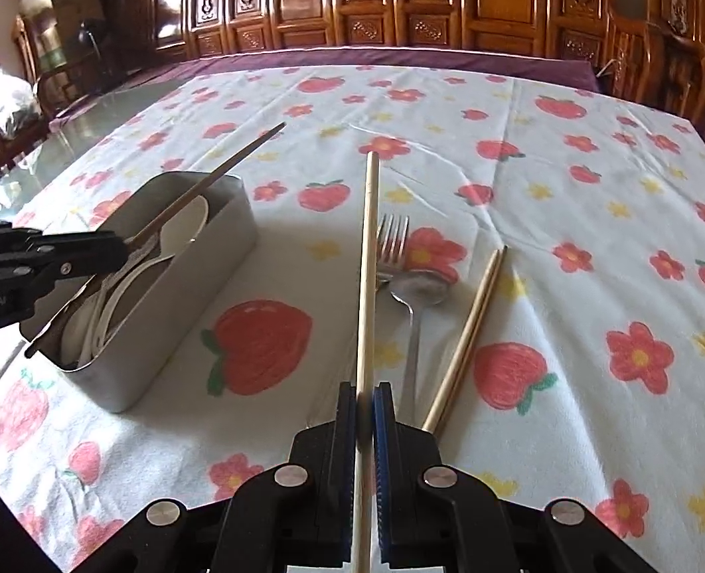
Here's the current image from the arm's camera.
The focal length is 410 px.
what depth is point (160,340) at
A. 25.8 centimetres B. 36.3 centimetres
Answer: A
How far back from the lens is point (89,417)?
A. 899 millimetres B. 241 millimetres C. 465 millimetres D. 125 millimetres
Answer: B
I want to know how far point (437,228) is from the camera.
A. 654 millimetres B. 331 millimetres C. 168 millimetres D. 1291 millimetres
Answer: B
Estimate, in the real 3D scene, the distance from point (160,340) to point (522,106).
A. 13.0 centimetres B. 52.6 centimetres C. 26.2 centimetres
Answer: B
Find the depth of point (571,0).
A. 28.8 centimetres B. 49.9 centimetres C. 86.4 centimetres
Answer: C
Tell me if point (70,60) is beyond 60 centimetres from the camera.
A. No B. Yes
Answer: B
